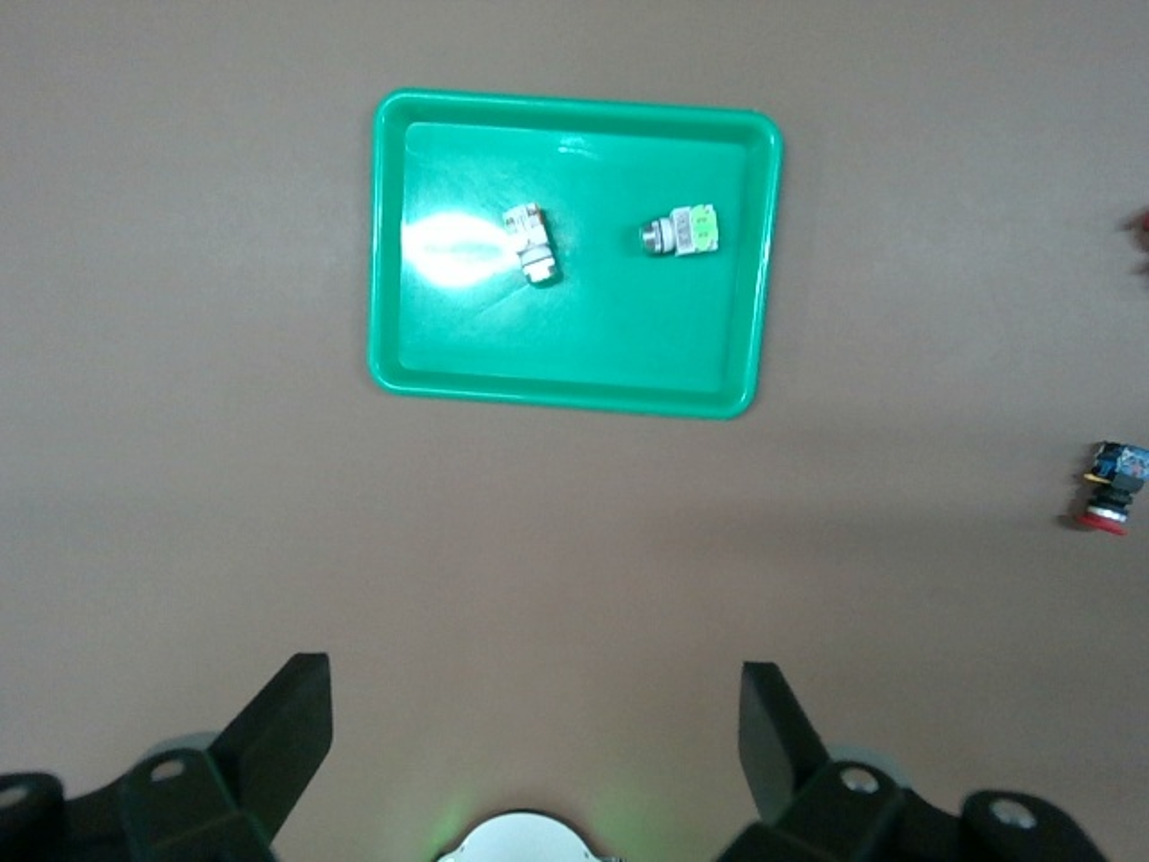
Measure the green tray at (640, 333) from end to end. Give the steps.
Real size ≈ 33.6 cm
Edge pixels: (371, 241), (767, 266)
Size in pixels = sqrt((767 - 371)^2 + (266 - 241)^2) = 397 px
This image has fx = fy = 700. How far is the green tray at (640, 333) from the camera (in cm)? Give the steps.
Distance from the camera = focal length * real size / size in pixels = 700 * 33.6 / 397 = 59.2 cm
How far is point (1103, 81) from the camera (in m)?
0.573
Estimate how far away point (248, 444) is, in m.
0.643
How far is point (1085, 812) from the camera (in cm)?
68.6
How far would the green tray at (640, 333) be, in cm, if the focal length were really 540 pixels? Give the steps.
Distance from the camera = focal length * real size / size in pixels = 540 * 33.6 / 397 = 45.7 cm
